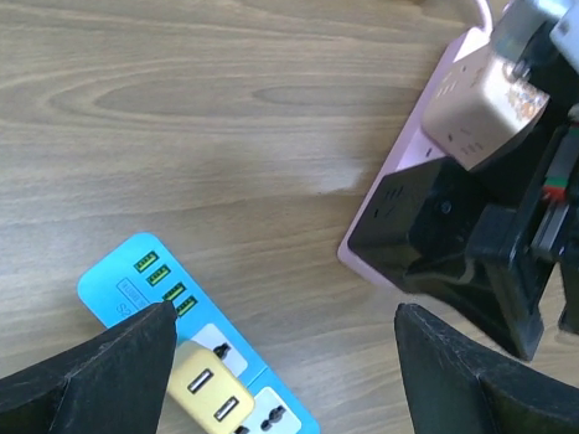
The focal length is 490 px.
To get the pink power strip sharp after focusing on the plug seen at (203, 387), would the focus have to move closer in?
no
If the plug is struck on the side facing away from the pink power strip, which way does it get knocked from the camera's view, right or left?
right
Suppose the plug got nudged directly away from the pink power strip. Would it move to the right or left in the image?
left
